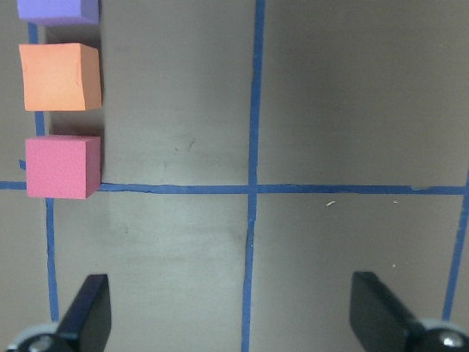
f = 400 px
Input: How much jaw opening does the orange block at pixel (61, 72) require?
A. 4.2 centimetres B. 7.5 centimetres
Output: B
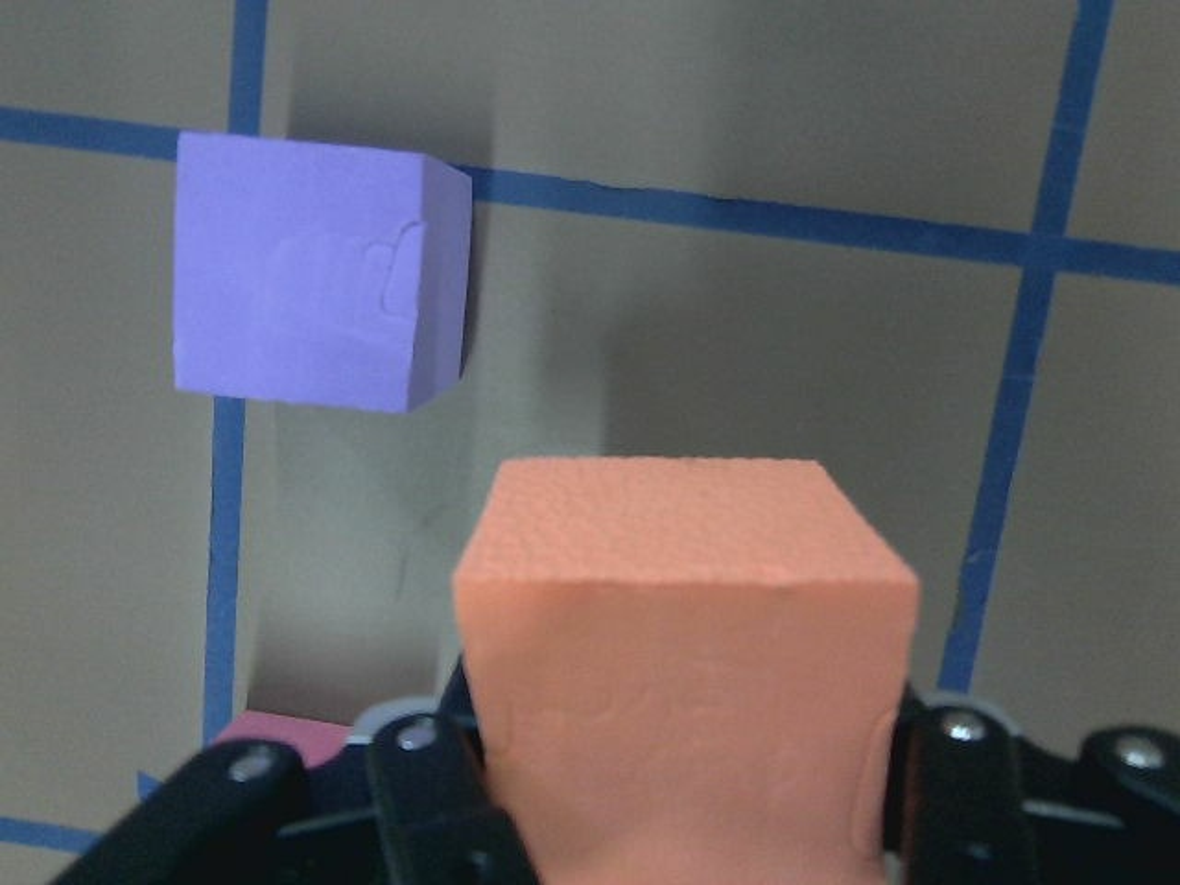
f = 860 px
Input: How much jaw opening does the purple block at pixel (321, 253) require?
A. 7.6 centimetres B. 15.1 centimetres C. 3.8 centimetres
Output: A
